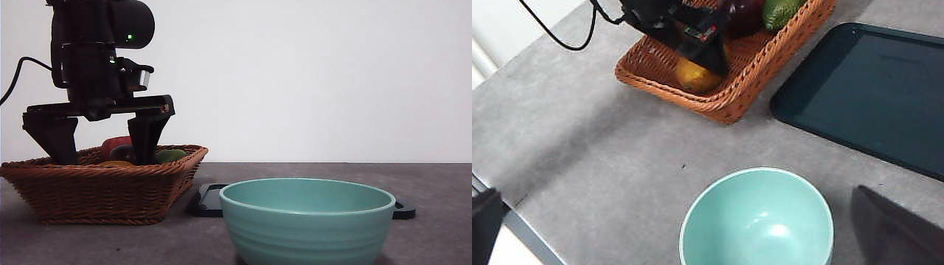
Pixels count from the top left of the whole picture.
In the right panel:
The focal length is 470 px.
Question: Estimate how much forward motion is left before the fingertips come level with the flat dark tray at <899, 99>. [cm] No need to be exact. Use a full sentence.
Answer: Looking down the gripper's axis, the fingertips are behind the flat dark tray at <899, 99> by 33 centimetres.

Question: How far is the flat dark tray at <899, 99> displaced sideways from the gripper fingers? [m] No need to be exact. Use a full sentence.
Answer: In the left-right direction, the flat dark tray at <899, 99> is displaced from the claw by 0.22 metres right.

